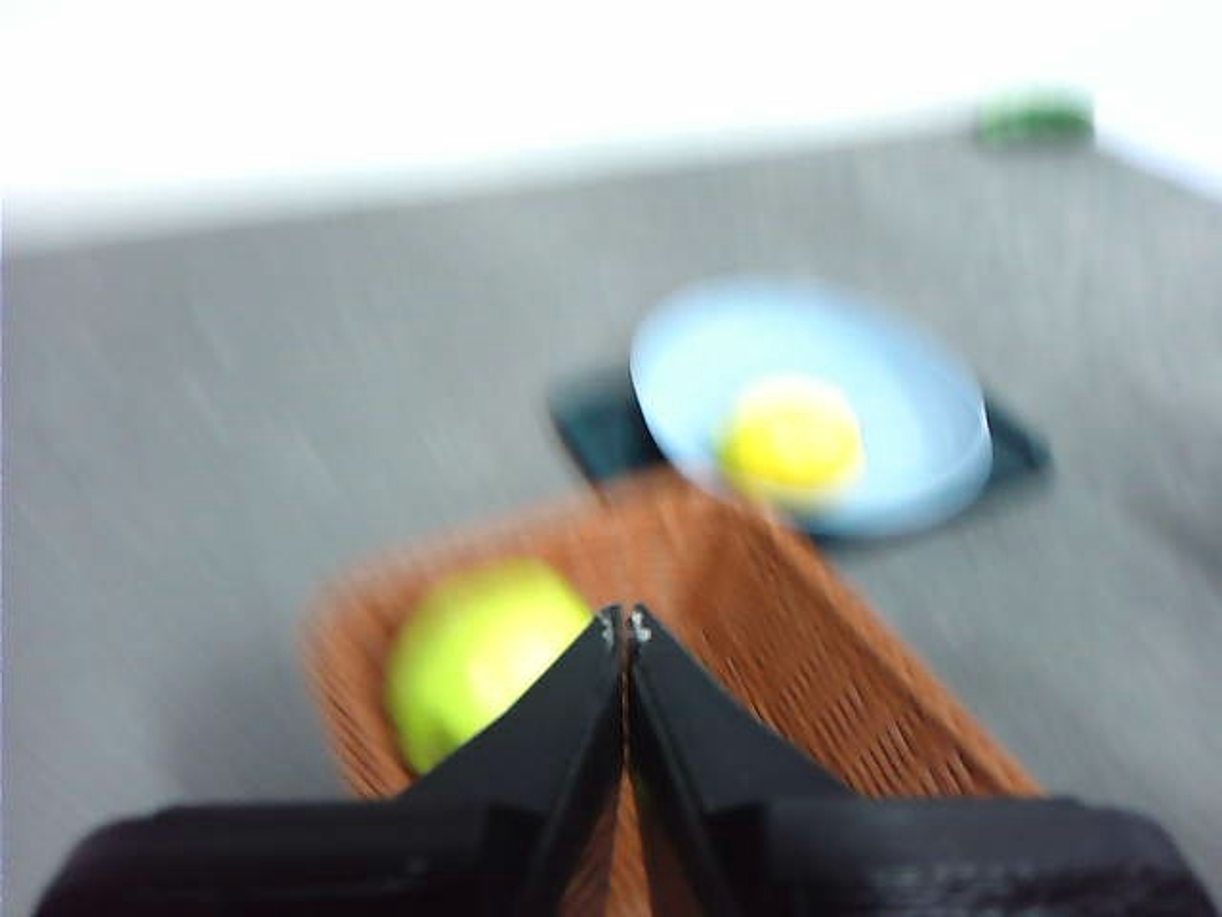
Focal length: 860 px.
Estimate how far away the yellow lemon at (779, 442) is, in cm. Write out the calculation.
Real span ≈ 7.5 cm
Endpoints: (725, 422), (858, 471)
Span in the image = √((858 − 725)² + (471 − 422)²) = 142 px
Distance from the camera = focal length × real span ÷ span in the image = 860 × 7.5 ÷ 142 = 45.4 cm
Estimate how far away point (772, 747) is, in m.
0.088
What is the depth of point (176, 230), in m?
0.623
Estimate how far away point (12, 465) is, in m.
0.434
